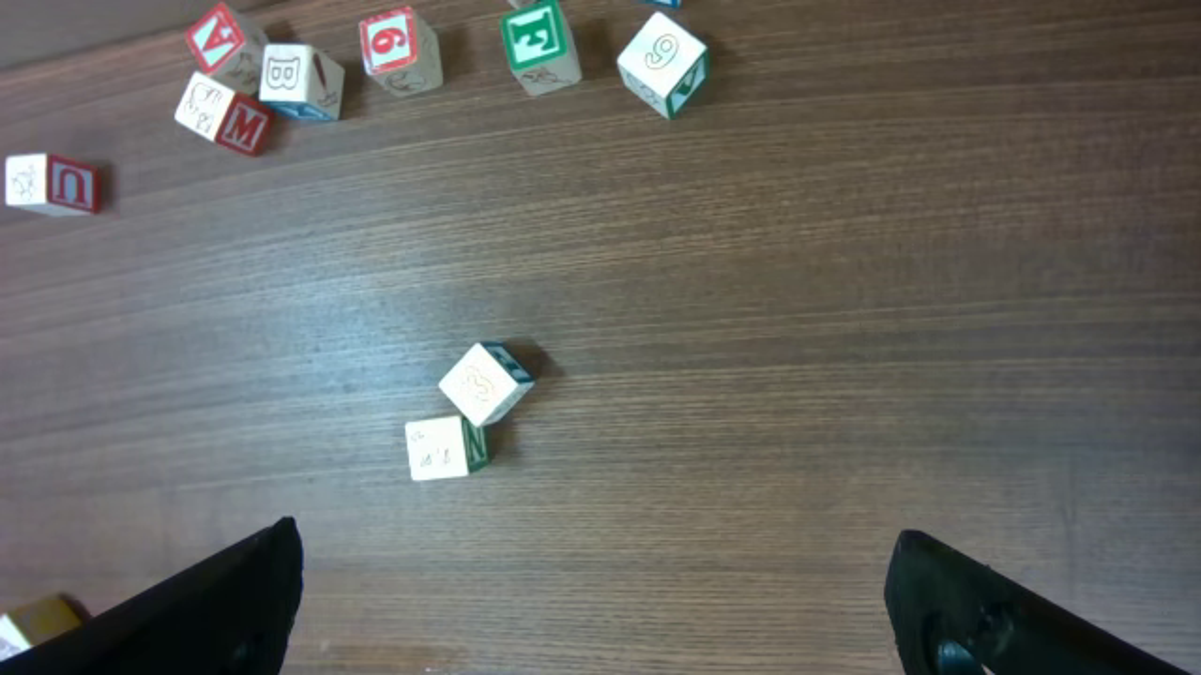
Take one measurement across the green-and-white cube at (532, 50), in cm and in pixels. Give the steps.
Actual size ≈ 3.3 cm
Edges: (507, 59), (571, 37)
Size in pixels = √((571 - 507)² + (59 - 37)²) = 68 px
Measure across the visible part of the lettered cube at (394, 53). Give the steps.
Actual size ≈ 3.8 cm
Edges: (365, 61), (438, 43)
Size in pixels = √((438 - 365)² + (61 - 43)²) = 75 px
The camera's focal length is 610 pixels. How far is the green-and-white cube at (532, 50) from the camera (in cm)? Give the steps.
Distance from the camera = focal length · actual size / size in pixels = 610 · 3.3 / 68 = 29.6 cm
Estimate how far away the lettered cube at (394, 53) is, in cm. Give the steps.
Distance from the camera = focal length · actual size / size in pixels = 610 · 3.8 / 75 = 30.9 cm
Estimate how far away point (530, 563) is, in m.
0.318
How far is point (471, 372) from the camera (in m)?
0.295
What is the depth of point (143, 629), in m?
0.063
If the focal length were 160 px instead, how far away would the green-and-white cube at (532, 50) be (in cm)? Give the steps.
Distance from the camera = focal length · actual size / size in pixels = 160 · 3.3 / 68 = 7.8 cm
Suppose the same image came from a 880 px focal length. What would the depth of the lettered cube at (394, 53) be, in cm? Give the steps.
Distance from the camera = focal length · actual size / size in pixels = 880 · 3.8 / 75 = 44.6 cm
